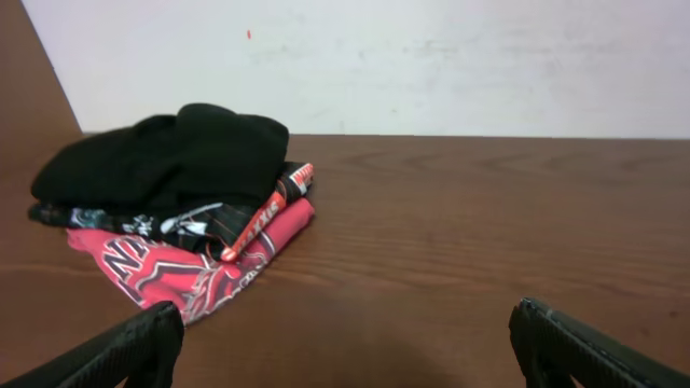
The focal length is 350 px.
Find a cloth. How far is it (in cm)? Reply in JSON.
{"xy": [195, 157], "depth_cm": 31.9}
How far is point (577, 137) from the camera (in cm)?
58.9
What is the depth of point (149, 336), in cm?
8.1
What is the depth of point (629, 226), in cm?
39.0
